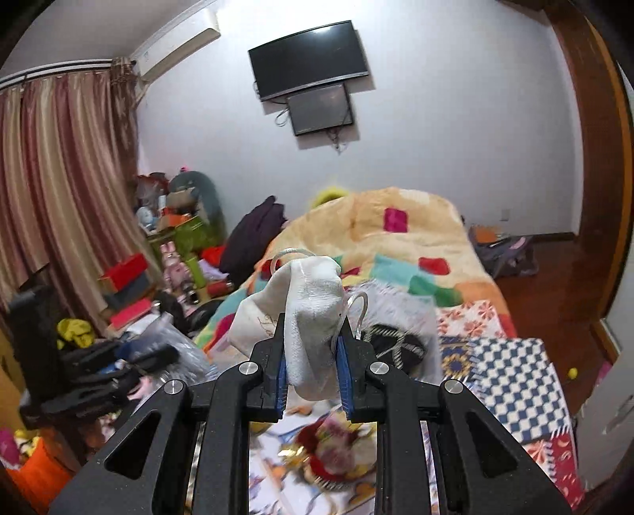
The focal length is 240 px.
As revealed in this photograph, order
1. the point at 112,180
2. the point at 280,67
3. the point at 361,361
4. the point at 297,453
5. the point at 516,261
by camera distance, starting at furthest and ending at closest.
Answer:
1. the point at 112,180
2. the point at 280,67
3. the point at 516,261
4. the point at 297,453
5. the point at 361,361

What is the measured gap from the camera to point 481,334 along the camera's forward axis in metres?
0.340

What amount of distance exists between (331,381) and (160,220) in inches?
73.82

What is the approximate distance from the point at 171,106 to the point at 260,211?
152.7 cm

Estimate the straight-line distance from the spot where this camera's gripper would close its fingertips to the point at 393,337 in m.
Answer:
0.233

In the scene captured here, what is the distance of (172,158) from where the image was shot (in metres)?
1.793

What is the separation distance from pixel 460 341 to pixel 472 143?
1.536 metres

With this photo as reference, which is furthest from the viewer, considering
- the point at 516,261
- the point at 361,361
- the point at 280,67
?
the point at 280,67

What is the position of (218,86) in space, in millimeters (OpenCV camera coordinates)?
(-694, -1342, 1411)

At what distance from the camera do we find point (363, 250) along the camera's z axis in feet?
2.319

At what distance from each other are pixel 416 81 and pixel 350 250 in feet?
4.212

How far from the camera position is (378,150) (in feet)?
4.696

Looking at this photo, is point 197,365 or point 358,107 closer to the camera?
point 197,365

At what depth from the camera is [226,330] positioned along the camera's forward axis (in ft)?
2.020

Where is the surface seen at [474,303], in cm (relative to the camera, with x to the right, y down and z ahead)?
(34.8, 8.6, 42.9)

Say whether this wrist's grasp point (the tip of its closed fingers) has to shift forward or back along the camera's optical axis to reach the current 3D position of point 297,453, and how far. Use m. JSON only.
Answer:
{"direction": "forward", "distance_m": 0.045}

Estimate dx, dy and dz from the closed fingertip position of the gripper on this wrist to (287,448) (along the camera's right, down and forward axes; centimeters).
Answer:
(-2.2, 13.9, 5.4)

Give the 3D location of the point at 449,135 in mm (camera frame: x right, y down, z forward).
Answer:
(903, -826, 1238)

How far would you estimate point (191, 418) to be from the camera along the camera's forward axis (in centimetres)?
6.2

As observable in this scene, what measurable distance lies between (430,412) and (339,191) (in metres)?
1.659

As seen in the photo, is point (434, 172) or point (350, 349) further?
point (434, 172)

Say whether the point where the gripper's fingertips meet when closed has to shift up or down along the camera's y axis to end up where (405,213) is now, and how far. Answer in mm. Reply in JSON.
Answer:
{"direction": "up", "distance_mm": 208}

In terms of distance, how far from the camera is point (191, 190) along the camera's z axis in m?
1.698

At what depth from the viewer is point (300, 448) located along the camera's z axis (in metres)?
0.178

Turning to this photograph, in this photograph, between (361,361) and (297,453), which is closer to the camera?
(361,361)

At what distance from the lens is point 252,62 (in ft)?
4.031

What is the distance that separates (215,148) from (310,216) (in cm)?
125.5
